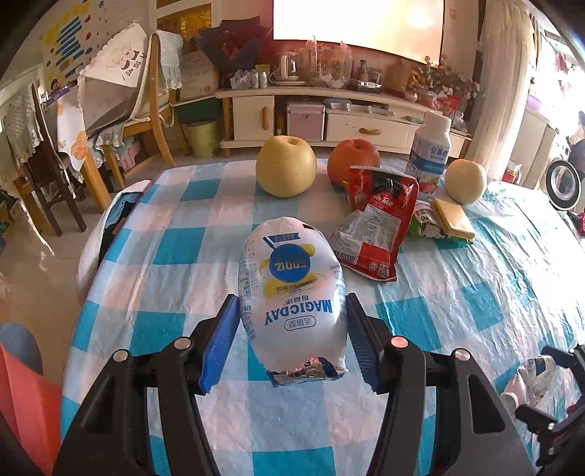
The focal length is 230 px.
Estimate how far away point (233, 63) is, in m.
0.941
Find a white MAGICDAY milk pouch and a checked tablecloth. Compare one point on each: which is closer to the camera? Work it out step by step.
White MAGICDAY milk pouch: pixel (291, 289), depth ≈ 11.2 cm
Checked tablecloth: pixel (165, 256), depth ≈ 21.8 cm
Comparison: 11.2 < 21.8
Answer: white MAGICDAY milk pouch
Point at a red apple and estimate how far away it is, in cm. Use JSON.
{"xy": [353, 159], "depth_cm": 27.3}
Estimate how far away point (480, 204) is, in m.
0.314
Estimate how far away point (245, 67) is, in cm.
100.1
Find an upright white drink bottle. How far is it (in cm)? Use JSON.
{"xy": [431, 150], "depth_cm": 24.4}
